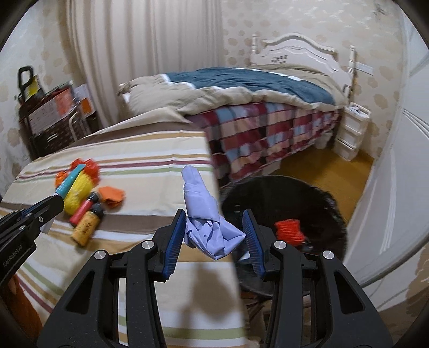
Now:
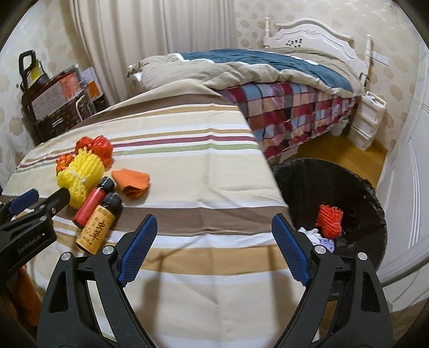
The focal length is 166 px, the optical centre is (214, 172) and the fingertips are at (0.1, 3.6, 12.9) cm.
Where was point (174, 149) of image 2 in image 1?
[145, 171]
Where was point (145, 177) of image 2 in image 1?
[122, 193]
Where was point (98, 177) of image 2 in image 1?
[88, 192]
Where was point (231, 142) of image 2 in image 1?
[188, 166]
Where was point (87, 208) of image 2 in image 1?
[79, 213]
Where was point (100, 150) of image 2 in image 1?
[89, 170]
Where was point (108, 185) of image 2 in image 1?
[95, 198]
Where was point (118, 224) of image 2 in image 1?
[100, 225]
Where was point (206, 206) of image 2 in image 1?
[160, 214]
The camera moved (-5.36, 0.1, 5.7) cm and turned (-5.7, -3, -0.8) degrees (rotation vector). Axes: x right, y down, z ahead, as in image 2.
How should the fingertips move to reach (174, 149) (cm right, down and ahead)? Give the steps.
In image 1: (145, 171)
Lens distortion: too large to triangulate
Estimated depth ≈ 22.5 cm
Right of the camera ≈ -5.6 cm
Down from the camera ≈ -3.2 cm
From the fingertips = (right, down, depth) - fingertips = (-5.6, -3.2, 22.5) - (0.1, 3.6, 12.9) = (-5.7, -6.8, 9.6) cm
Between the fingers? no
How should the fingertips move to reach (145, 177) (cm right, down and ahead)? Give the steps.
In image 1: (122, 193)
Lens distortion: too large to triangulate
Estimated depth ≈ 17.6 cm
Right of the camera ≈ -7.9 cm
Down from the camera ≈ 0.6 cm
From the fingertips = (right, down, depth) - fingertips = (-7.9, 0.6, 17.6) - (0.1, 3.6, 12.9) = (-8.0, -3.0, 4.7) cm
Between the fingers? no
